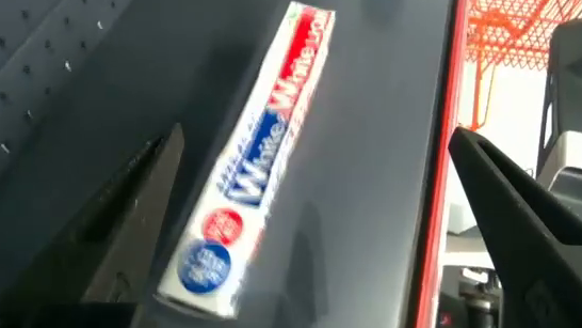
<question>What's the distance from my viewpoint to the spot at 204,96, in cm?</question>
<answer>That's 27.5 centimetres.</answer>
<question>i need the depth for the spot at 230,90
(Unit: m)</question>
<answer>It's about 0.279 metres away.</answer>
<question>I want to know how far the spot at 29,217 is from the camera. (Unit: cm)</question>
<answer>The spot at 29,217 sits about 22.7 centimetres away.</answer>
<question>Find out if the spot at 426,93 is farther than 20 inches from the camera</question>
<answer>No</answer>
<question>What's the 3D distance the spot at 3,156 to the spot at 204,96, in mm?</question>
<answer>They're about 143 millimetres apart.</answer>
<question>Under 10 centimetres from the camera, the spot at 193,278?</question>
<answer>No</answer>
